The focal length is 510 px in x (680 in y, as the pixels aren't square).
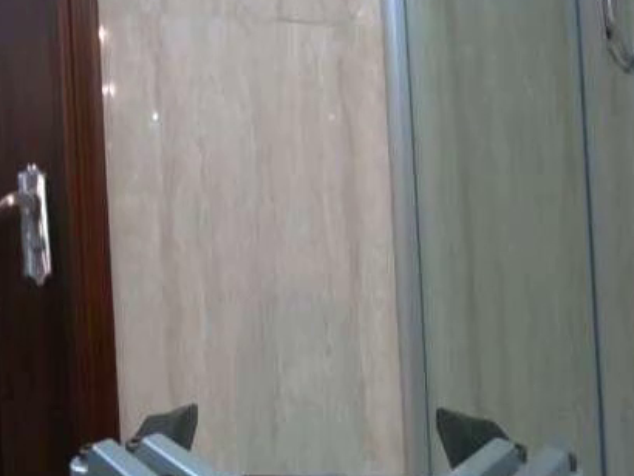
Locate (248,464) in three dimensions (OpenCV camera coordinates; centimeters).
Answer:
(-11.6, 28.2, 82.4)

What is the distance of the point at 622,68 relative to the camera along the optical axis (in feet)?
1.889

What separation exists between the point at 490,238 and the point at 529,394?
0.173m

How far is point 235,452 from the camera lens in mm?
820

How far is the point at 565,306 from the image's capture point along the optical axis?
2.067 ft

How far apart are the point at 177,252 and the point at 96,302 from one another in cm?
13.5

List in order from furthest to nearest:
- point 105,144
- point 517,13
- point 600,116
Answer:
point 105,144
point 517,13
point 600,116

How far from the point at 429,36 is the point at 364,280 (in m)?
0.342

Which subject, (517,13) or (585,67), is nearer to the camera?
(585,67)

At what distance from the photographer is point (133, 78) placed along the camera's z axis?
792 millimetres

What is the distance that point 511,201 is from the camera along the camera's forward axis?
712mm

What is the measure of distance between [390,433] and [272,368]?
0.799 ft

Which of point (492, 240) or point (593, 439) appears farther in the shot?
point (492, 240)

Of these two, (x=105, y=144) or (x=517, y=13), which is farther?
(x=105, y=144)

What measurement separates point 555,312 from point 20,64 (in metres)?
0.856

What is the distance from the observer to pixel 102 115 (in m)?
0.757

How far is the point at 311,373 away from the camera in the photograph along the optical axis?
873 millimetres

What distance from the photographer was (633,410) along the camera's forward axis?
56.7cm

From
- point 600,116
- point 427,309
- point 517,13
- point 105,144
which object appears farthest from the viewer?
point 427,309

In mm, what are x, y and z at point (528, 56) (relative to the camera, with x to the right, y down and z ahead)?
(277, -179, 680)

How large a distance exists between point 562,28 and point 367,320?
1.526 feet

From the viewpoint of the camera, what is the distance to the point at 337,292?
35.28 inches

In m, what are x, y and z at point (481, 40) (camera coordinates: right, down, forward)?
(0.241, -0.218, 0.760)
